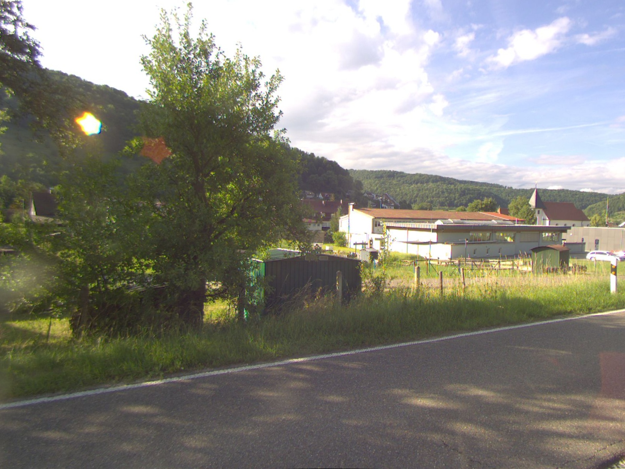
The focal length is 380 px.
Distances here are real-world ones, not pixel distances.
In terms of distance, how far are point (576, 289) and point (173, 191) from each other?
30.9 feet

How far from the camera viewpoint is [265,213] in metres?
6.23

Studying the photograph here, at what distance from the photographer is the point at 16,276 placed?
6.15 meters

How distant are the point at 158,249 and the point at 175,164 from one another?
61.3 inches

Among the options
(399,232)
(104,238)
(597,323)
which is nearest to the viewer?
(104,238)

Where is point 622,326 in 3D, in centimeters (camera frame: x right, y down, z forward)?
(533, 152, 634)

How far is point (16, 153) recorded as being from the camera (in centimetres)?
538

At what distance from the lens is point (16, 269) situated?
6194 mm

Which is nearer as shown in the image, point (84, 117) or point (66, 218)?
point (66, 218)

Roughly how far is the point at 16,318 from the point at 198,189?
28.9 feet

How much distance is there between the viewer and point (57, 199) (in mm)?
6527

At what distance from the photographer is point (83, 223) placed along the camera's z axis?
20.0 feet

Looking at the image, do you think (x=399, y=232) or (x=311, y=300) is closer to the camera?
(x=311, y=300)

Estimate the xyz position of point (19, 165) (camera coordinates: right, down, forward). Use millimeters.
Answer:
(-4002, -910, 5496)

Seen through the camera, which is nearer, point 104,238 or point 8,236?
point 104,238

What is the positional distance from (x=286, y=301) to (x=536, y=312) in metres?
5.17

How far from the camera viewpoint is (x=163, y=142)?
6437 mm

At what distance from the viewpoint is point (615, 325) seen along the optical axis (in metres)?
6.44

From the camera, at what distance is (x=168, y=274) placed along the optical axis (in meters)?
5.15

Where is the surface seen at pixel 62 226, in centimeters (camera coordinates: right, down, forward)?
(-435, -13, 697)

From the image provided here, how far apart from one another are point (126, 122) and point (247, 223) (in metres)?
2.19

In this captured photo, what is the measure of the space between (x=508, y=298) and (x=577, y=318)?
1.21m

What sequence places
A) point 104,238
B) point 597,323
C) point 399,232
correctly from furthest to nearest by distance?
point 399,232 > point 597,323 > point 104,238
